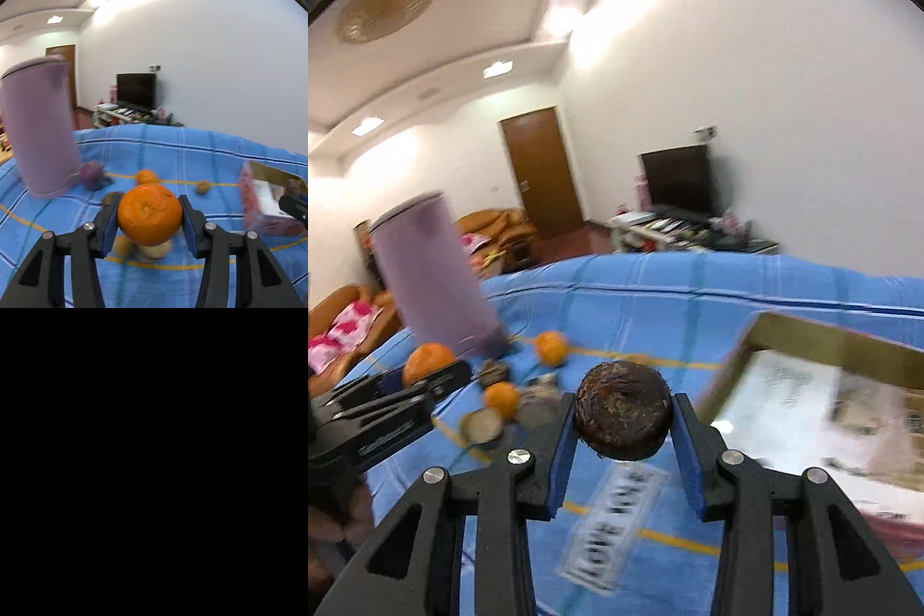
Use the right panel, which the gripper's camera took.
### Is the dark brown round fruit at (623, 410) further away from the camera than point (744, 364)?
No

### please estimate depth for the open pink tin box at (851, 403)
It's about 16.6 cm away.

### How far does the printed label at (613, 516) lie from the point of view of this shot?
The printed label at (613, 516) sits about 14.7 cm away.

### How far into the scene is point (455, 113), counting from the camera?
311.3 cm, roughly.

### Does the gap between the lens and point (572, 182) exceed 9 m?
No

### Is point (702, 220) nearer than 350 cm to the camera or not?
Yes

